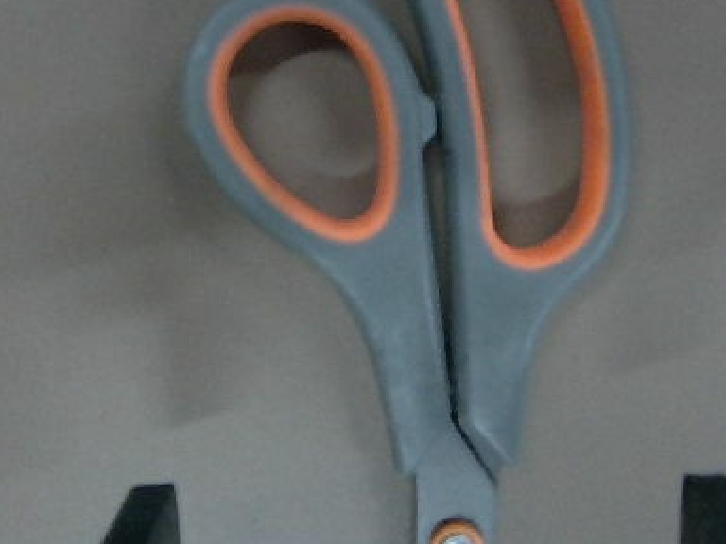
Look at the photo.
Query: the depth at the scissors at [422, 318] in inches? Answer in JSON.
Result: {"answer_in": 6.2}
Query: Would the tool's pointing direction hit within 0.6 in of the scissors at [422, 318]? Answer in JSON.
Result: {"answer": false}
